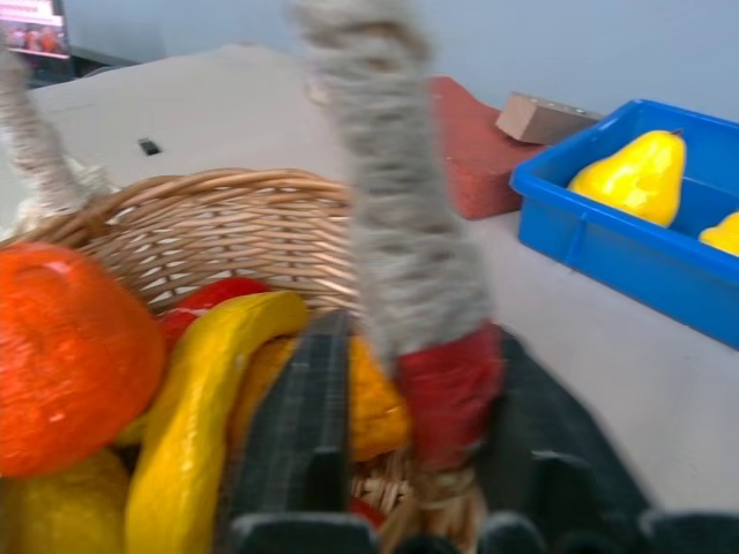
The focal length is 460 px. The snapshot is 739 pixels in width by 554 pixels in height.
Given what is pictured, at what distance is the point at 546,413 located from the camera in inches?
2.52

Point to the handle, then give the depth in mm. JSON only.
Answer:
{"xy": [445, 399], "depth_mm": 67}

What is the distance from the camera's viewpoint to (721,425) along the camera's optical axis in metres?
0.238

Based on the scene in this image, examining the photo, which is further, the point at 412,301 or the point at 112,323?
the point at 112,323

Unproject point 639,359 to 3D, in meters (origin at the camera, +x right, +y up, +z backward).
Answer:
(0.162, -0.049, -0.267)

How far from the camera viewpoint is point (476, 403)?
0.068 m

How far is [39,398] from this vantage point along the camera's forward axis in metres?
0.119

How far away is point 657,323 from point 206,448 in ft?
0.915

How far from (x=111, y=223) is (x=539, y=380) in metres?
0.191

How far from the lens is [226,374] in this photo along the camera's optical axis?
0.156m

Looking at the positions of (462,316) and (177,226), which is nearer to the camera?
(462,316)

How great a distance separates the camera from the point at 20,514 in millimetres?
130

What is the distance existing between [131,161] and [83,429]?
1.247 feet

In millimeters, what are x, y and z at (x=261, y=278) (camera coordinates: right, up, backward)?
(-57, -1, -252)

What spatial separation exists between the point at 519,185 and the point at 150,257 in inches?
9.31

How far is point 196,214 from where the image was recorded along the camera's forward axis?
0.727ft

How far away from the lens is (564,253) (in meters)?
0.322

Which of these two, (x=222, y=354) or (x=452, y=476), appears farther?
(x=222, y=354)
